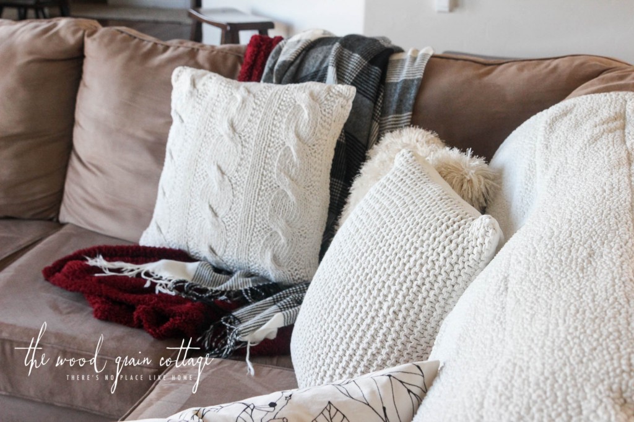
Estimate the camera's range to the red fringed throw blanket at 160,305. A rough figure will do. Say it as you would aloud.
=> two hundred eight centimetres
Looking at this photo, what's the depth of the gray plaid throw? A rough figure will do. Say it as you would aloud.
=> two hundred twenty-four centimetres
